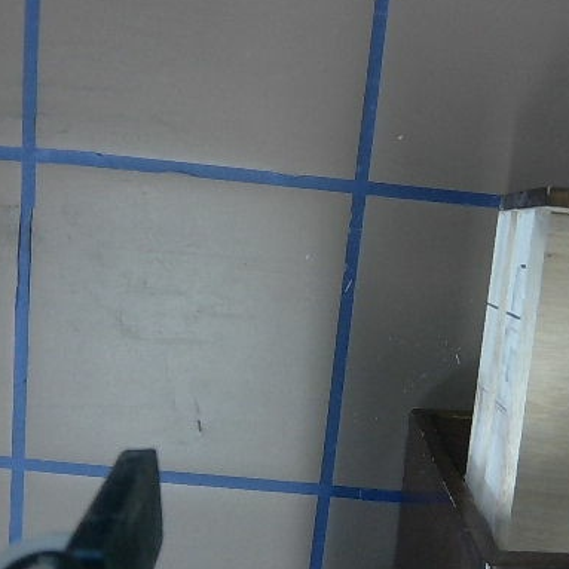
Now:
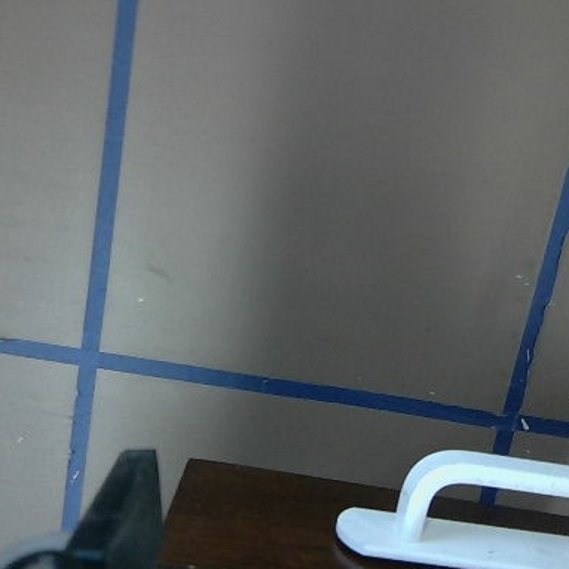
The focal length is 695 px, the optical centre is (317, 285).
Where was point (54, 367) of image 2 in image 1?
[333, 196]
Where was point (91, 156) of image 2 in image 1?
[365, 28]
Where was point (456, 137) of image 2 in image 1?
out of view
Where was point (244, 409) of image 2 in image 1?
[478, 221]
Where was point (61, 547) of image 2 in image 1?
on the gripper
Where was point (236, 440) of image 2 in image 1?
[472, 248]
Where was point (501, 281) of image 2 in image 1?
out of view
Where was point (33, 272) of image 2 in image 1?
[320, 121]
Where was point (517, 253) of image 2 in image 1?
out of view
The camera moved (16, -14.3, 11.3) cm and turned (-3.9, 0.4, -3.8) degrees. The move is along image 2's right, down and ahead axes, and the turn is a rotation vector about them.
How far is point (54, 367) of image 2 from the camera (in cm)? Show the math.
In image 1: (333, 196)
Lens distortion: small
Without the rotation = (333, 196) rotated by (3.9, -0.4, 3.8) degrees = (336, 149)
Shift in x = 336 - 54 = 282 px
Pixels from centre = 336 - 317 = 19 px
Depth = (focal length * move right - pixels from centre * move ahead) / shift = (695 * 16 - 19 * 11.3) / 282 = (11120 - 214.7) / 282 = 10905.3 / 282 = 38.7 cm
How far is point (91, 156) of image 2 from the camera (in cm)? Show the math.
In image 1: (365, 28)
Lens distortion: small
Without the rotation = (365, 28) rotated by (3.9, -0.4, 3.8) degrees = (380, -23)
Shift in x = 380 - 91 = 289 px
Pixels from centre = 380 - 317 = 63 px
Depth = (focal length * move right - pixels from centre * move ahead) / shift = (695 * 16 - 63 * 11.3) / 289 = (11120 - 711.9) / 289 = 10408.1 / 289 = 36.0 cm
